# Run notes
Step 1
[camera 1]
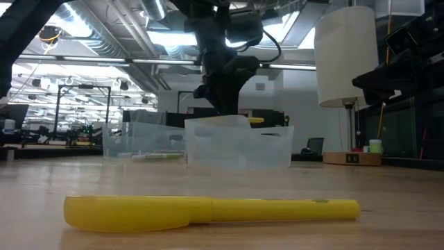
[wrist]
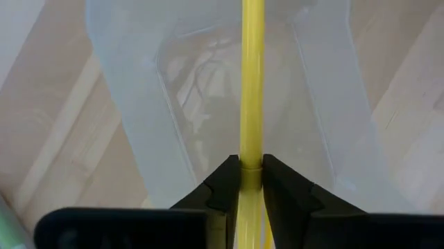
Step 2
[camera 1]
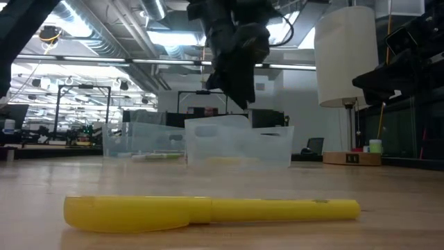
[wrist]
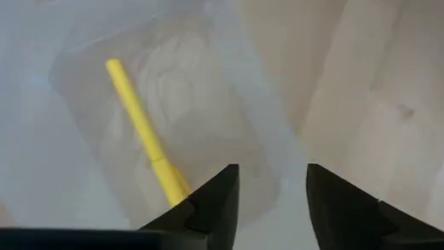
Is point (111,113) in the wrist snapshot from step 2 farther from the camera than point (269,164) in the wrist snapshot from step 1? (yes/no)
Yes.
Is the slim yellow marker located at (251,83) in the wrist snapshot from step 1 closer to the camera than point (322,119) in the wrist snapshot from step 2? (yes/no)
Yes.
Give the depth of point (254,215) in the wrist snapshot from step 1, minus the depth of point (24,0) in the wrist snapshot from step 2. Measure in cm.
-10.2
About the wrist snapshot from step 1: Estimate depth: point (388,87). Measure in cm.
19.8
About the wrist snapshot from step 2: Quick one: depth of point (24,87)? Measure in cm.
19.8
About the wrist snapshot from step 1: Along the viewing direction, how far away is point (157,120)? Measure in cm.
18.6
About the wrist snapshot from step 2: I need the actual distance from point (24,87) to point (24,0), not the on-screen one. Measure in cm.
6.3
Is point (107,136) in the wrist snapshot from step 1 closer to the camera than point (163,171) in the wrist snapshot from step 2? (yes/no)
Yes.
